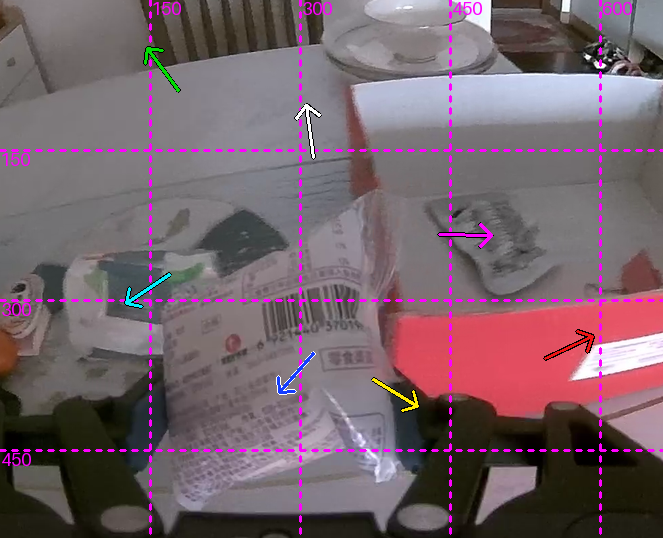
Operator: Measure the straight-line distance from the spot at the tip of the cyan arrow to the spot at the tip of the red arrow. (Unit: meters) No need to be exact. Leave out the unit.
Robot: 0.28
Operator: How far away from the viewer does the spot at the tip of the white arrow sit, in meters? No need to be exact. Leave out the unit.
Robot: 0.54
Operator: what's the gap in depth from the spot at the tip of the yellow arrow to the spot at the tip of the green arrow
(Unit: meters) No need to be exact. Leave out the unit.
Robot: 1.11
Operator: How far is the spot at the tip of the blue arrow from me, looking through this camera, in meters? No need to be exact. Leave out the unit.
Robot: 0.12
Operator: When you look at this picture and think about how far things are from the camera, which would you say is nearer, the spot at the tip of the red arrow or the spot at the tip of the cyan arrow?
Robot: spot at the tip of the red arrow
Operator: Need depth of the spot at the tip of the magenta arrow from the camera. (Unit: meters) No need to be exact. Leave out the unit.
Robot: 0.35
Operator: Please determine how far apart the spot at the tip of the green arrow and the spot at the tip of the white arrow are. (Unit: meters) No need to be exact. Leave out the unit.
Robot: 0.93
